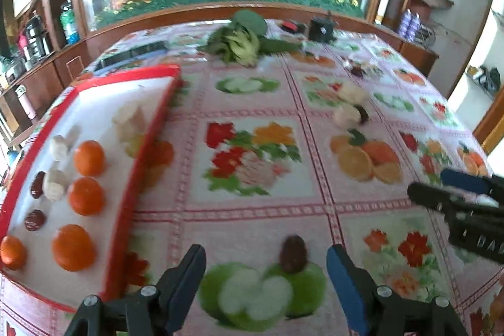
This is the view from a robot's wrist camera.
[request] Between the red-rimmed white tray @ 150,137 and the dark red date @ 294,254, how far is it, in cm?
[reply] 15.1 cm
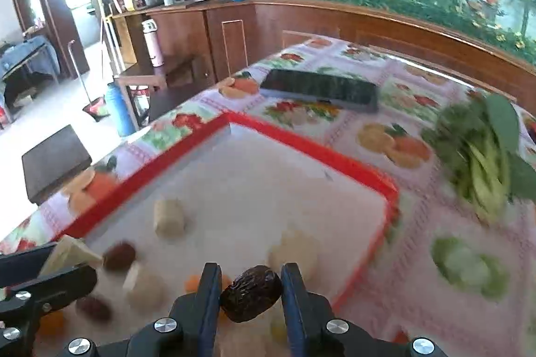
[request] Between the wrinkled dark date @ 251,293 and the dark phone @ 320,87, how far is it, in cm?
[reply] 33.3 cm
